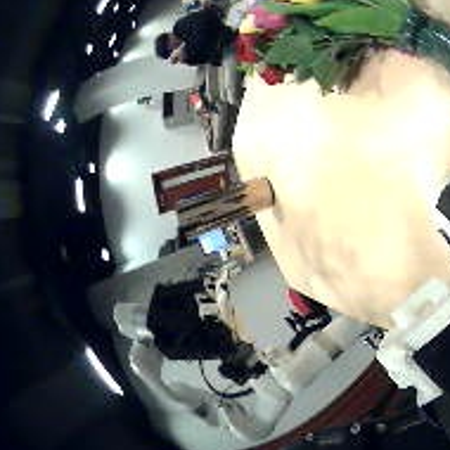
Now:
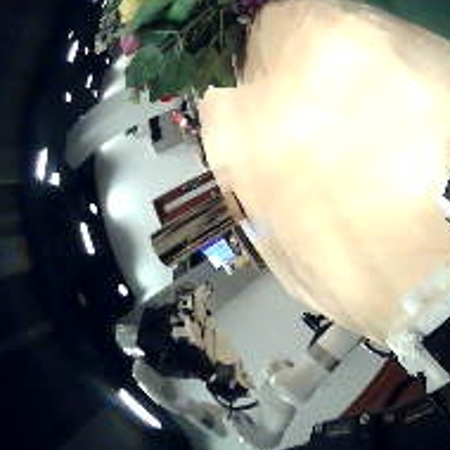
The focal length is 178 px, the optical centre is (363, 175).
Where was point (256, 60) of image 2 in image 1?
[373, 83]
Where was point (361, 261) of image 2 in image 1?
[419, 237]
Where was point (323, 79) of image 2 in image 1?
[437, 117]
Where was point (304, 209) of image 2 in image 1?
[379, 197]
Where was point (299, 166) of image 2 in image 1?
[392, 164]
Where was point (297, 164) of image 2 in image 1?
[390, 162]
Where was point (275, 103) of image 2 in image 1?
[386, 118]
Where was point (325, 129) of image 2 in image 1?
[429, 144]
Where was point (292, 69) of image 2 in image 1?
[412, 103]
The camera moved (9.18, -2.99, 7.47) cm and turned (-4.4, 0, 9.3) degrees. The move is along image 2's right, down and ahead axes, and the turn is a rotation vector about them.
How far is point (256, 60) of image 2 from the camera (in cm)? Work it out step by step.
Match in image 1: (373, 83)
Lens distortion: too large to triangulate
Estimated depth: about 13.2 cm
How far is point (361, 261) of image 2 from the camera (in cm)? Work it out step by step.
Match in image 1: (419, 237)
Lens distortion: too large to triangulate
Estimated depth: about 16.5 cm
